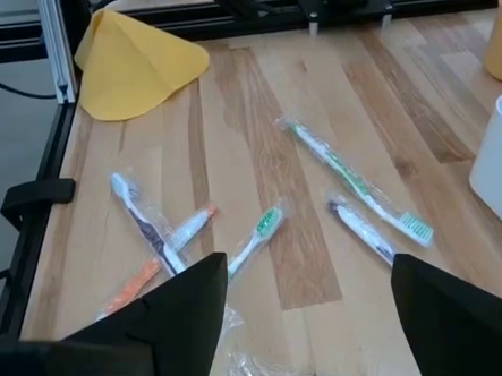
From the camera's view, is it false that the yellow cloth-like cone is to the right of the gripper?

Yes.

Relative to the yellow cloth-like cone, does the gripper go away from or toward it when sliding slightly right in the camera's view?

Away from.

